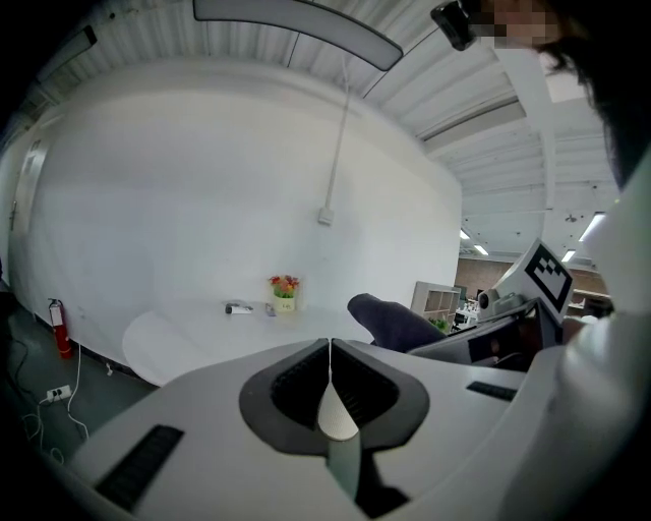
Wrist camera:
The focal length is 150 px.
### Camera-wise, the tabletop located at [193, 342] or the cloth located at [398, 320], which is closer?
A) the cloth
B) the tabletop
A)

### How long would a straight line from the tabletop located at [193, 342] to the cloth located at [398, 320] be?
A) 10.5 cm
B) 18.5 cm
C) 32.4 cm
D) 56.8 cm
D)

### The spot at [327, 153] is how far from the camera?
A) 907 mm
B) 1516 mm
A)

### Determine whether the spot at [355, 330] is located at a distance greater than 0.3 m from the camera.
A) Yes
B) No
A)

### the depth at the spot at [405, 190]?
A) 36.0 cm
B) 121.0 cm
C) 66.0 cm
B)

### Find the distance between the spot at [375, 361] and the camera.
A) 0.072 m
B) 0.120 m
A)

